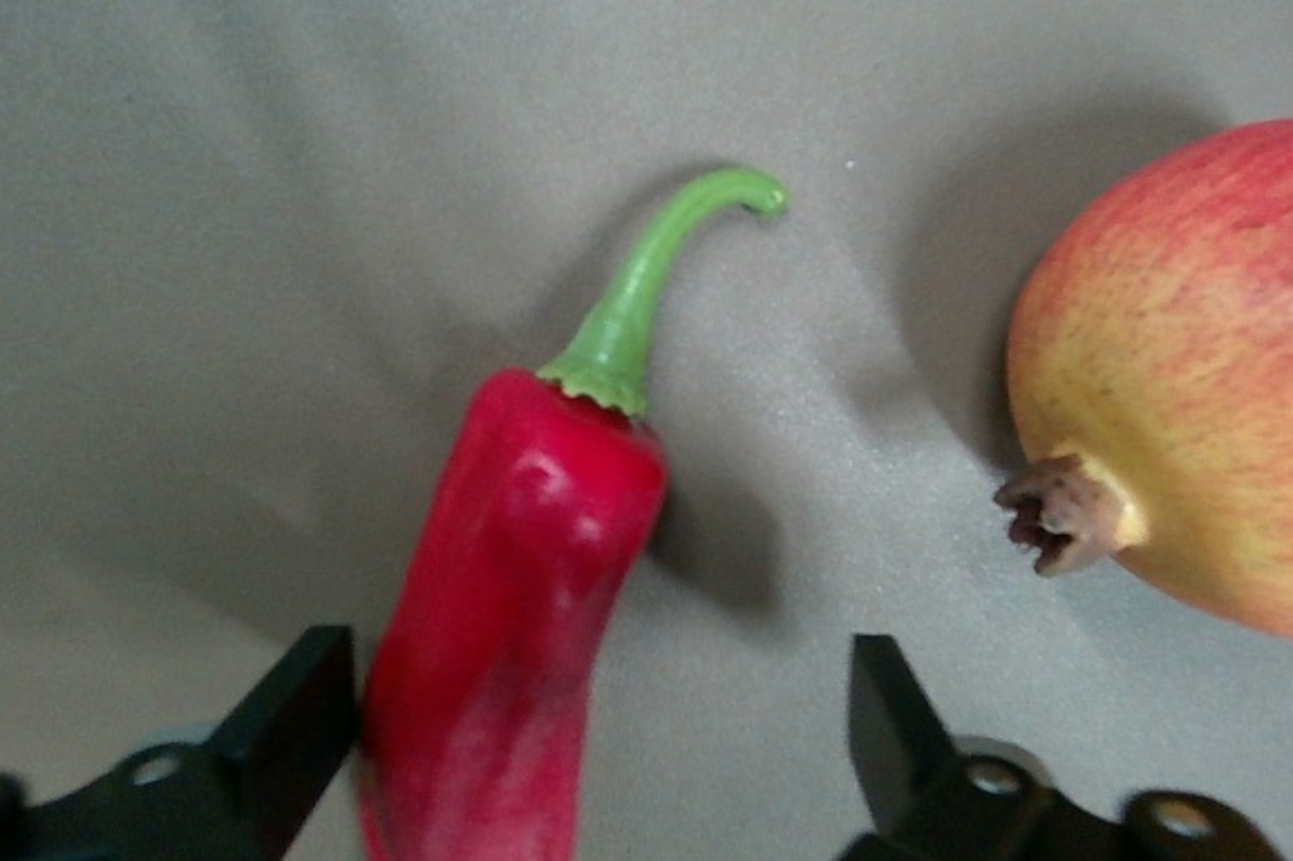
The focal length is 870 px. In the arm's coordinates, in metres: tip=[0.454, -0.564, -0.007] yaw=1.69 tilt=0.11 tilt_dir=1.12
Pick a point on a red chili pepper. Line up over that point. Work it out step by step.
Red chili pepper: at (549, 495)
Going straight down, the gripper lands at: (603, 686)
Gap right in the picture ~ -0.007 m
Gap up in the picture ~ 0.050 m
Picture right, in the arm's axes = (cos(yaw), sin(yaw)) = (cos(1.69), sin(1.69)) = (-0.119, 0.993)
Picture up, in the arm's axes = (-sin(yaw), cos(yaw)) = (-0.993, -0.119)
Move = gap right * picture right + gap up * picture up = -0.007 * (-0.119, 0.993) + 0.050 * (-0.993, -0.119) = (-0.049, -0.013) m
Goal = tip + move = (0.454, -0.564) + (-0.049, -0.013) = (0.405, -0.577) m
Length of the move = sqrt((-0.049)**2 + (-0.013)**2) = 0.051 m
Already lined up (within 0.02 m)? 0.051 >= 0.02, so no
